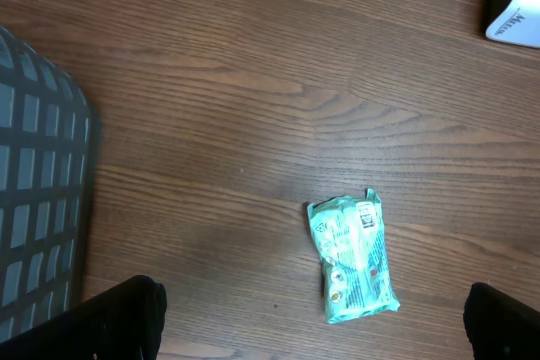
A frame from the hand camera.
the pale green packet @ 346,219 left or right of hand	right
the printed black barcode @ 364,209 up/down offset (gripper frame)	down 9.6 cm
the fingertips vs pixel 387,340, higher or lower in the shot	higher
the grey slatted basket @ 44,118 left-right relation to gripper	left
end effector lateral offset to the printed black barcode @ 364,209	right 5.3 cm
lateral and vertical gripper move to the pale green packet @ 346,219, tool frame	right 3.5 cm / down 10.3 cm
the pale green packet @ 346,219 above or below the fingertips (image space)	above
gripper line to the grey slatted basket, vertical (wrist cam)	up 1.4 cm
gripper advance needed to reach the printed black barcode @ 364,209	20.8 cm
